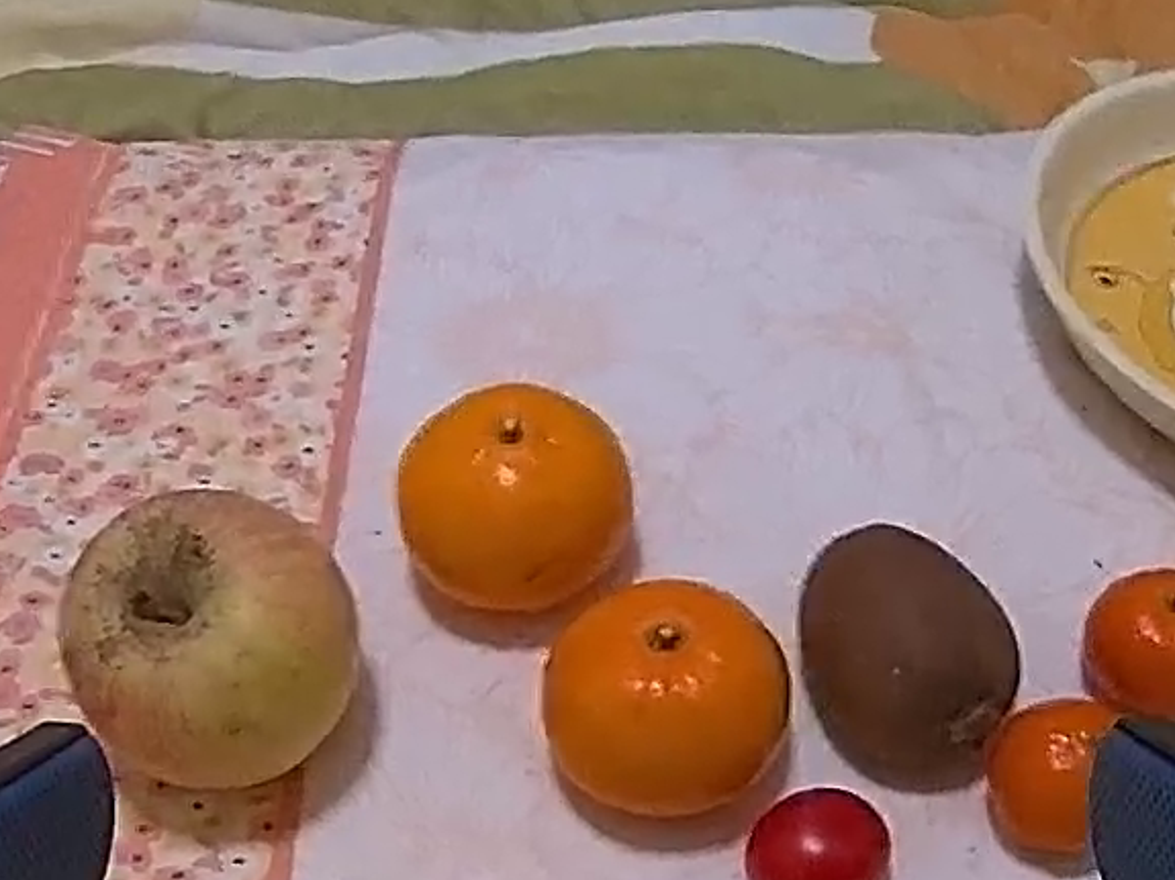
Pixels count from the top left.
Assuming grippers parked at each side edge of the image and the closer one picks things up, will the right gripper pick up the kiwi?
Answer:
yes
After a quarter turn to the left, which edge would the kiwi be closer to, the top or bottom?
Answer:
top
